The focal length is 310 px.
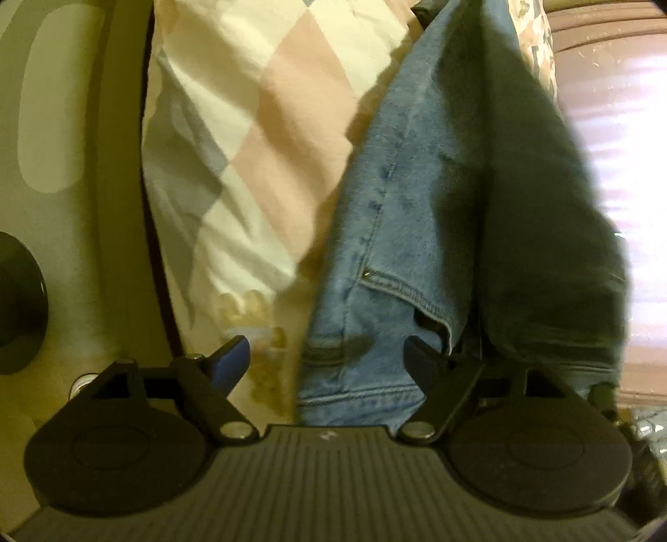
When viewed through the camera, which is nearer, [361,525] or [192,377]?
[361,525]

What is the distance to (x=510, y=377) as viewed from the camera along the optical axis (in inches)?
2.92

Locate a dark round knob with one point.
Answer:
(17, 304)

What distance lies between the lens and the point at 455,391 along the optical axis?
7.4 centimetres

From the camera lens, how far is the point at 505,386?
0.243 feet

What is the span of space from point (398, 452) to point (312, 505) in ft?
0.067

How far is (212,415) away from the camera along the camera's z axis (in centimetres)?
6.5

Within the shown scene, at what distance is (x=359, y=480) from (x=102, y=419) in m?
0.059

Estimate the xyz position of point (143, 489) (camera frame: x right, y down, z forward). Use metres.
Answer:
(-0.034, 0.041, 0.039)

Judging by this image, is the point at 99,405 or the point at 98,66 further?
the point at 98,66

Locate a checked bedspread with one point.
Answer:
[259, 125]

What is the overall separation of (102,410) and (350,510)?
60mm

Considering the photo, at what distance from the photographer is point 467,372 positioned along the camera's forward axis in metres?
0.082

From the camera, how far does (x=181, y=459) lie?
0.049m

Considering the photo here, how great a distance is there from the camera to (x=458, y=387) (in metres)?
0.075

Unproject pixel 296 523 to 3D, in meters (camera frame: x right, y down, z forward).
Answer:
(-0.005, 0.042, 0.039)

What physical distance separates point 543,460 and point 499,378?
0.034 metres

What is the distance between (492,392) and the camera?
0.074 meters

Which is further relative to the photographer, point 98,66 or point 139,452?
point 98,66
